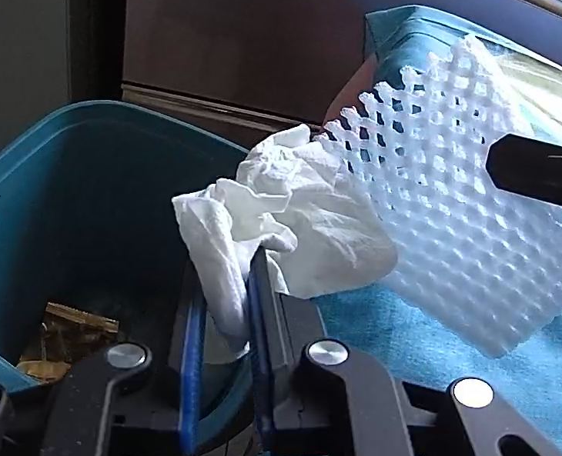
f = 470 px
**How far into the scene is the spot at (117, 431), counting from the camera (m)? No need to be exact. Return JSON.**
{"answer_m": 0.07}

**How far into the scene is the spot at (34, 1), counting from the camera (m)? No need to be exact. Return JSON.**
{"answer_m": 0.49}

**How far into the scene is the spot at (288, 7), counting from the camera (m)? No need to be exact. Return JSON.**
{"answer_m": 0.59}

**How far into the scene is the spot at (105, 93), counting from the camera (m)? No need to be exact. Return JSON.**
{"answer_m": 0.71}

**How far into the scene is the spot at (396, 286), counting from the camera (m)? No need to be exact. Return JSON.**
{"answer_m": 0.17}

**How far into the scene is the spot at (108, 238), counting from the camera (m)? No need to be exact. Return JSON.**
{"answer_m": 0.36}

